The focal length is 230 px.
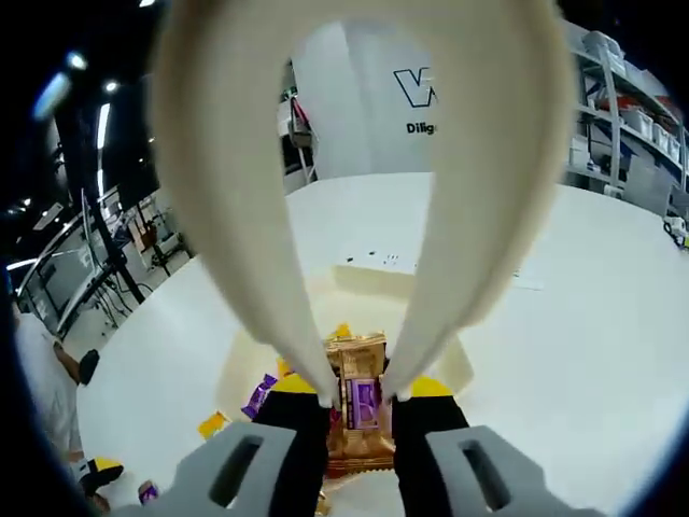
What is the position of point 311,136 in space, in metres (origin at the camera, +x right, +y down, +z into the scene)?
(-0.483, -1.427, 2.129)

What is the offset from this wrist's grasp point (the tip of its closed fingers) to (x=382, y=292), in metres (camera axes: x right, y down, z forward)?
(0.017, -0.029, 0.116)

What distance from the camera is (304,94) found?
1.854 metres

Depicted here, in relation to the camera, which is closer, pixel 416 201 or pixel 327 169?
pixel 416 201

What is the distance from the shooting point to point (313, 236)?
0.437m

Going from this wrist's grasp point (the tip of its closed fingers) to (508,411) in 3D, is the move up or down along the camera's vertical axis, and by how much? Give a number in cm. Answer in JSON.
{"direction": "down", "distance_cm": 5.3}

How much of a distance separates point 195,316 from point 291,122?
239.2 centimetres

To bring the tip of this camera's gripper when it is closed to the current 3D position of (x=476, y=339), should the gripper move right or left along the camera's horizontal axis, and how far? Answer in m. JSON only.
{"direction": "right", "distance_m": 0.100}

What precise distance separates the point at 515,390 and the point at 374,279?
0.596ft

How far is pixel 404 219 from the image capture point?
1.403 ft

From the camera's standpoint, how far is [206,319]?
0.280 meters

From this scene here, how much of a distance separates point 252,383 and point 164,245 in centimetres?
410.3

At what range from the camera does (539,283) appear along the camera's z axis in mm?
213

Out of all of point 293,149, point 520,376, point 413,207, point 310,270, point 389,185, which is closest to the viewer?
point 520,376

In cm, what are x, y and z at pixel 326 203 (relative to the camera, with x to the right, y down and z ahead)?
(-8.3, -18.2, 61.4)

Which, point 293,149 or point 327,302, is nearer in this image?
point 327,302

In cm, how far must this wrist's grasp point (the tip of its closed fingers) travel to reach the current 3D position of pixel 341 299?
13.5

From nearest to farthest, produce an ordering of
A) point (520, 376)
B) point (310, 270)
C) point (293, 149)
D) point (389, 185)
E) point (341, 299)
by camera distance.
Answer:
1. point (520, 376)
2. point (341, 299)
3. point (310, 270)
4. point (389, 185)
5. point (293, 149)

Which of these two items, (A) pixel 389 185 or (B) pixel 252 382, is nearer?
(B) pixel 252 382

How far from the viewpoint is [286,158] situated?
2.268 m

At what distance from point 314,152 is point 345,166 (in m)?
0.390

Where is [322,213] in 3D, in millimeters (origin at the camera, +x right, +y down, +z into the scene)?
(-83, -133, 540)

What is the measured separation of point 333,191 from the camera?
28.46 inches

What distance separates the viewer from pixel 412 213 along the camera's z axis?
44.1cm

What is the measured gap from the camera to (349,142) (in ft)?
6.757

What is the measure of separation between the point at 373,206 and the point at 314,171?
7.109 feet

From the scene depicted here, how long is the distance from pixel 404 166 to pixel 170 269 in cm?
327.2
